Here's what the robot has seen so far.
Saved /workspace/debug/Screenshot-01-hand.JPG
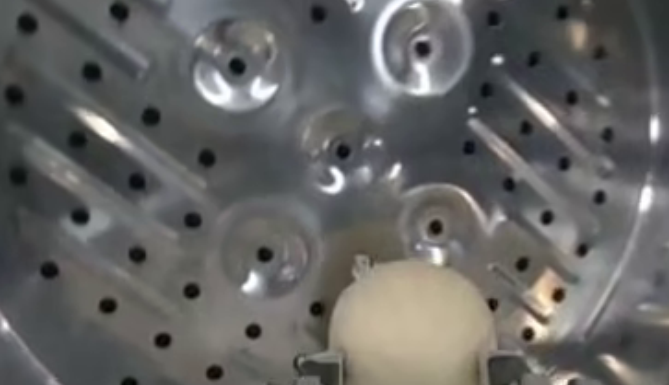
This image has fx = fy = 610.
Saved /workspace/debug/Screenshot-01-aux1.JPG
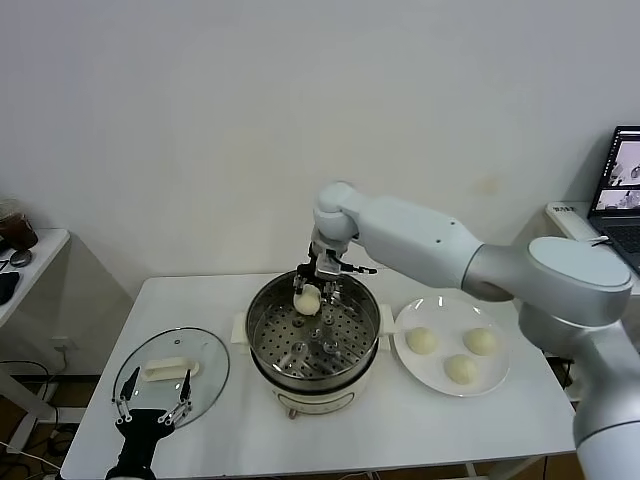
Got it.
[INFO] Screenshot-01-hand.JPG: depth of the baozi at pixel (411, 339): 22.3 cm
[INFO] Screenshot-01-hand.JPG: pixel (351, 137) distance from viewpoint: 23.5 cm
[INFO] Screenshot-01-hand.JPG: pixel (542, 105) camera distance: 24.4 cm
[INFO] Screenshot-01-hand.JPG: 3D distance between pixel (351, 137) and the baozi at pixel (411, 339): 8.0 cm
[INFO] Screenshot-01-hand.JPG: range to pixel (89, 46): 21.9 cm
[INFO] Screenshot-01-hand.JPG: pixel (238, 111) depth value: 22.7 cm
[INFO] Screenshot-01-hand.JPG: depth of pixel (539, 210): 24.5 cm
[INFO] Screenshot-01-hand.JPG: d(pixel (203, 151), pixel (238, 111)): 2.0 cm
